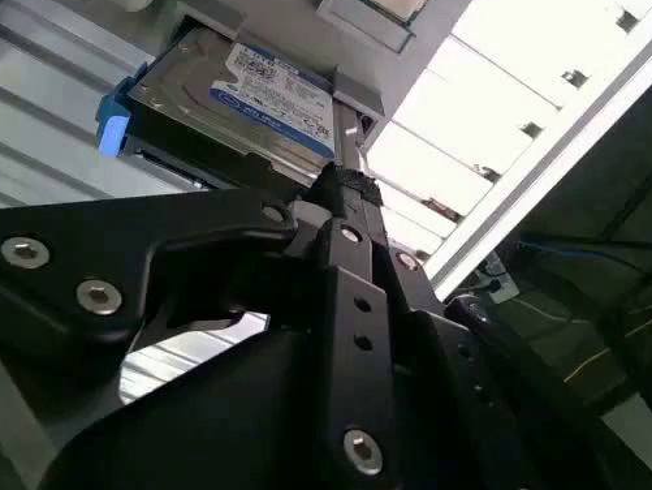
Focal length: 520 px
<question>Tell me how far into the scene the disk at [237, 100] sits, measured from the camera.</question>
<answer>It's about 21.3 centimeters away.</answer>
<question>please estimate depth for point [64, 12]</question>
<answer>29.9 centimeters or so.</answer>
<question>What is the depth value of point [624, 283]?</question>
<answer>About 141.6 centimeters.</answer>
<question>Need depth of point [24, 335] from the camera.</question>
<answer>Depth: 6.8 centimeters.</answer>
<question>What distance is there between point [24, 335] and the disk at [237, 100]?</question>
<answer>Just about 16.3 centimeters.</answer>
